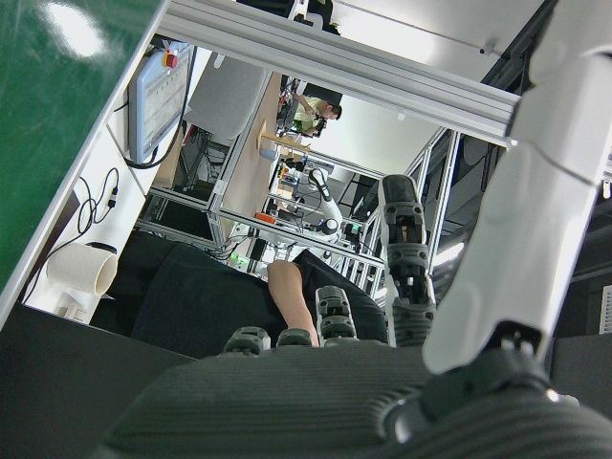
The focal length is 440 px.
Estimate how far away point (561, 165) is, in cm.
8.2
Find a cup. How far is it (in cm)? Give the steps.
Pixel: (86, 268)
Opposite edges: (76, 288), (87, 245)
Size in the image = √((87 - 76)² + (288 - 245)²) = 44 px
Real size ≈ 8.5 cm
Distance from the camera = focal length · real size / size in the image = 440 · 8.5 / 44 = 85.0 cm
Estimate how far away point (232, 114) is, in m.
1.589
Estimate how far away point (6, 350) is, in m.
0.538
